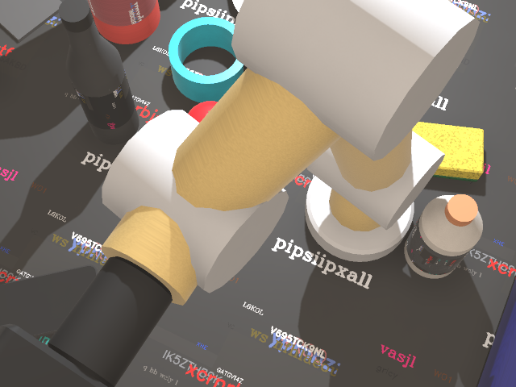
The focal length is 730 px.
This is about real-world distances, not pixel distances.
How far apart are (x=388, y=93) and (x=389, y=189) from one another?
334 mm

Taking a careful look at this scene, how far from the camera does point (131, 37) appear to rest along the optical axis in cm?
95.8

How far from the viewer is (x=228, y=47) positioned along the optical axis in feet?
3.147

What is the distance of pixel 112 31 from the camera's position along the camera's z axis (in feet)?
3.111

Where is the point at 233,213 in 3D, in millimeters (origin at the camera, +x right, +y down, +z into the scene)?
(-17, 13, 498)

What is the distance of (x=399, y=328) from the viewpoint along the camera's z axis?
0.823 metres

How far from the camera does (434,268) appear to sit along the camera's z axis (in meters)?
0.811

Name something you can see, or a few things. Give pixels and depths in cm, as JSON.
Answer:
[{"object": "sponge", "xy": [456, 149], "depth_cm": 88.0}, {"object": "bottle", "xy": [97, 76], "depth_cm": 77.8}]

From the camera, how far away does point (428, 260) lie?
2.620 ft

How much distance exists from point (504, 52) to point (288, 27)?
66.6 centimetres

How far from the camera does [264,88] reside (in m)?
0.429

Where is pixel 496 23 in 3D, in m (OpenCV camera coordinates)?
(0.321, -0.229, 0.986)

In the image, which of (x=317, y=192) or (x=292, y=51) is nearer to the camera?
(x=292, y=51)

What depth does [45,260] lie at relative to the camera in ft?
2.797

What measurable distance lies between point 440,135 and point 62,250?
0.473 meters

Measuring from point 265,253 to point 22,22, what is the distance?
456 millimetres

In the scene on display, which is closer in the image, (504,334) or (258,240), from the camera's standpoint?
(258,240)

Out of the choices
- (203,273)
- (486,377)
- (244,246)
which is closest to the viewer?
(203,273)
